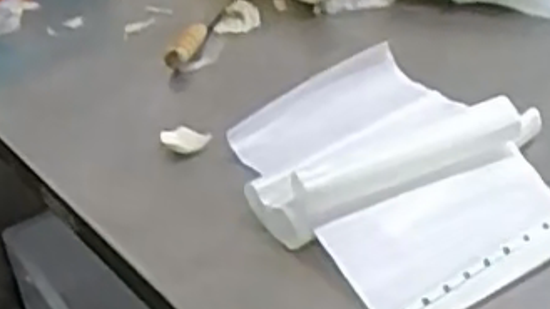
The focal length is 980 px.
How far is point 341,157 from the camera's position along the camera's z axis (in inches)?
34.12

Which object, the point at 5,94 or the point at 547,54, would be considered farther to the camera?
the point at 5,94

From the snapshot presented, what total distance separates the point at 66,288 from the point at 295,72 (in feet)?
2.253

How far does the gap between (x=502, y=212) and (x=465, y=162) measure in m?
0.061

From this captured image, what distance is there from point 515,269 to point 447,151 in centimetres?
12.3

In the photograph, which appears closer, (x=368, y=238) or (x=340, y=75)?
(x=368, y=238)

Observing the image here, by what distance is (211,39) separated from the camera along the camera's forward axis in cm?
124.9

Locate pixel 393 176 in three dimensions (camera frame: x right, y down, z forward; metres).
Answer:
(0.102, 0.019, 0.840)

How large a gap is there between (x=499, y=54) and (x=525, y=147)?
0.649ft

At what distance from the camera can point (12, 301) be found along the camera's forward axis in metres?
1.811

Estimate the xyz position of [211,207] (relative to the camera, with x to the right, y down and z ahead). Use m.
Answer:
(-0.062, 0.052, 0.960)

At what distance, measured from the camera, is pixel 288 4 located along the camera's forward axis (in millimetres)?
1284

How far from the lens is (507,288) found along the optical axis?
77.2 centimetres

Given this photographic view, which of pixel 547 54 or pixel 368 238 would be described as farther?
pixel 547 54

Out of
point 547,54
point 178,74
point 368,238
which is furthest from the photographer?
point 178,74

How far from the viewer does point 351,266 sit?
81.8cm

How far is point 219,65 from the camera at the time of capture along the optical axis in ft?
3.890

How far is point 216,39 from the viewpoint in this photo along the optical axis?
1255 mm

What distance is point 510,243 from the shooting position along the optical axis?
78.4 centimetres

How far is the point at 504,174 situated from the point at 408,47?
30.9 centimetres

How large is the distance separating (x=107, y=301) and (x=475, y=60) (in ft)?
2.417

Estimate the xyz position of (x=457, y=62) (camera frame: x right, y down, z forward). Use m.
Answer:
(0.204, -0.103, 1.092)

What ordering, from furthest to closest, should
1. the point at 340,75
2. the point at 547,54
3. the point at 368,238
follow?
the point at 547,54 > the point at 340,75 > the point at 368,238
